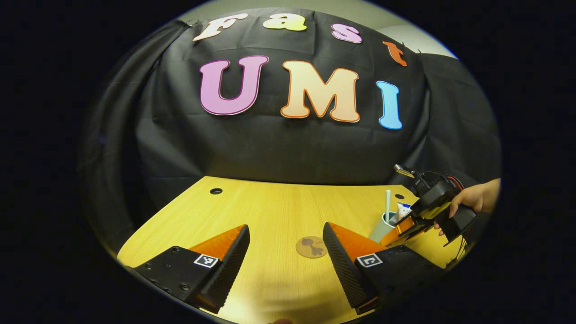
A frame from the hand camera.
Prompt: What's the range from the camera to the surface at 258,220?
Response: 40.1cm

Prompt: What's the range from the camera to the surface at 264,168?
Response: 62.7cm

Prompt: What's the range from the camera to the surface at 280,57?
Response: 44.3cm

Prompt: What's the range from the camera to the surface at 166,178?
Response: 56.2cm

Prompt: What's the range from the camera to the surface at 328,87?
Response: 50.8cm

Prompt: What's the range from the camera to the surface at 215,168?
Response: 60.3cm

